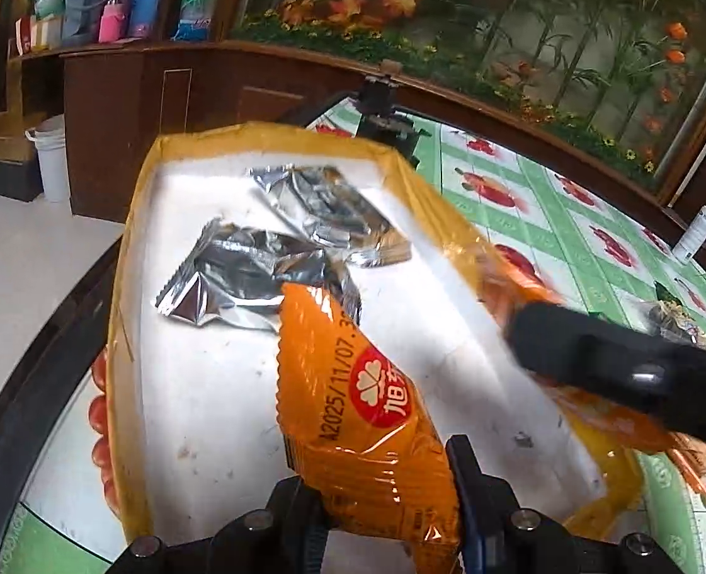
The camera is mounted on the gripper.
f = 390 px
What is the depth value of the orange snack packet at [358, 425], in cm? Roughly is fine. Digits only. 9
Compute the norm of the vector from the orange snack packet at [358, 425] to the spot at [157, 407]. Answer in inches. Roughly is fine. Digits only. 4
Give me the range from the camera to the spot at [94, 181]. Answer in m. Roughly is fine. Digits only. 1.31
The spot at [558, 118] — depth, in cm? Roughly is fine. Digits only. 120
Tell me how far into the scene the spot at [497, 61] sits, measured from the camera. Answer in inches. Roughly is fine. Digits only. 45
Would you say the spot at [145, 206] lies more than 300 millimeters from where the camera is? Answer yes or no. no
